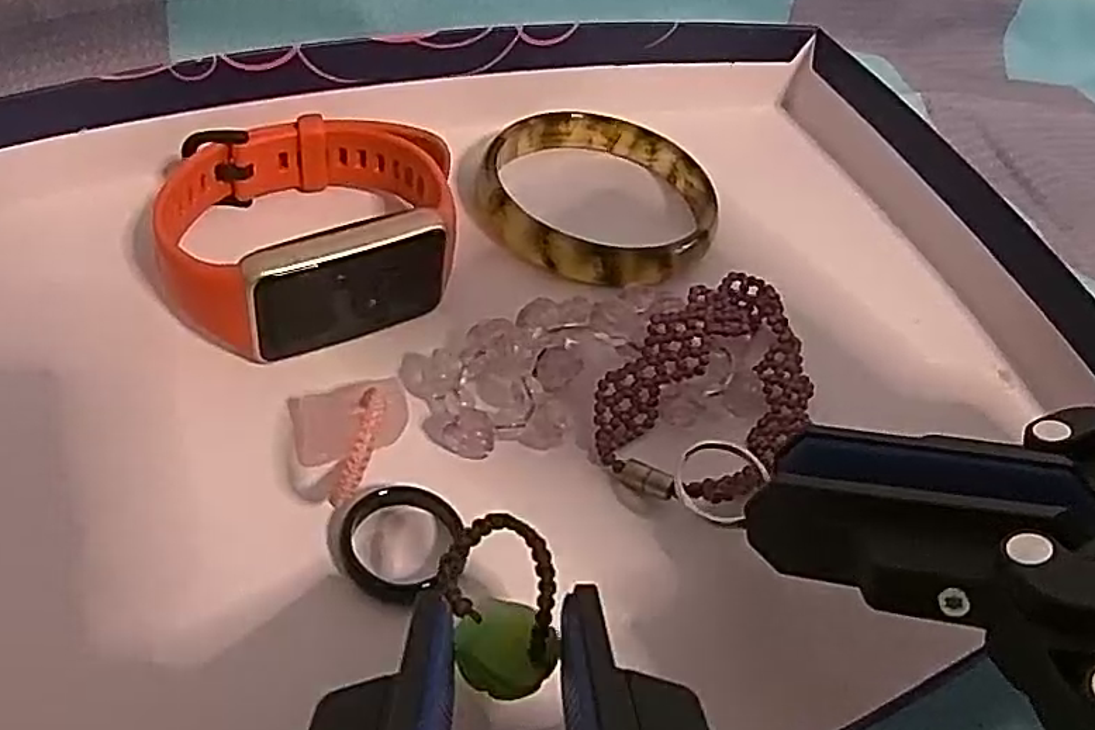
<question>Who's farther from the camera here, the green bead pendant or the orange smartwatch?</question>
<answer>orange smartwatch</answer>
